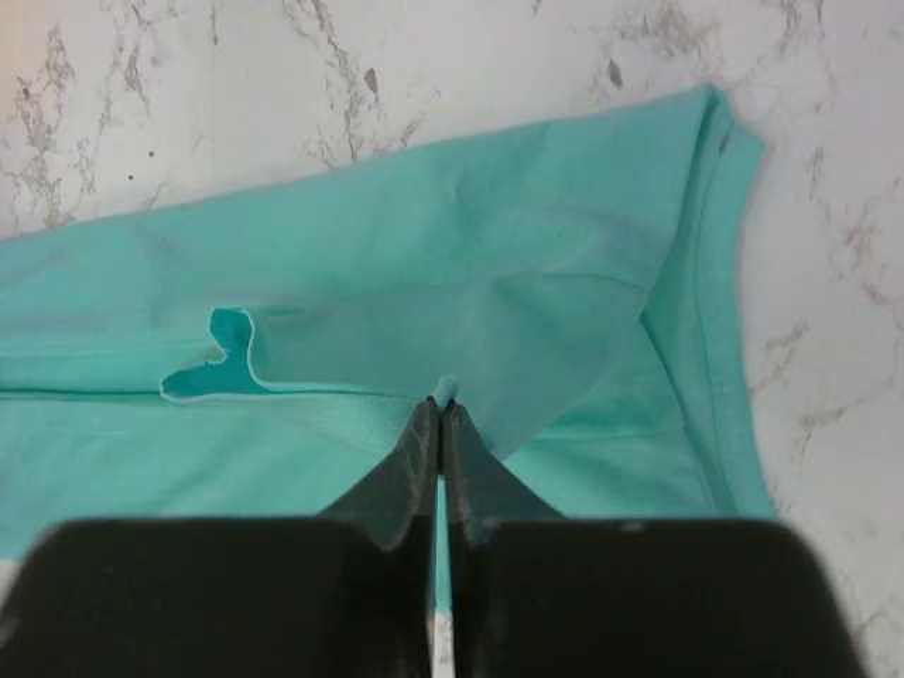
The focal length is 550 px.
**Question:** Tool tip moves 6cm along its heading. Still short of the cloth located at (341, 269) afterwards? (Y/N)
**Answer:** Y

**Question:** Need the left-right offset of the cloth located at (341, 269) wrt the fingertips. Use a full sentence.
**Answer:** The lateral shift required before the jaws line up with the cloth located at (341, 269) is 5.5cm left.

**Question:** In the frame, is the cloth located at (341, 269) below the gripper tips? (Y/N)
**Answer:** N.

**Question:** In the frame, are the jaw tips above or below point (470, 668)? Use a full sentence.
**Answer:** The jaw tips appear above point (470, 668) in the frame.

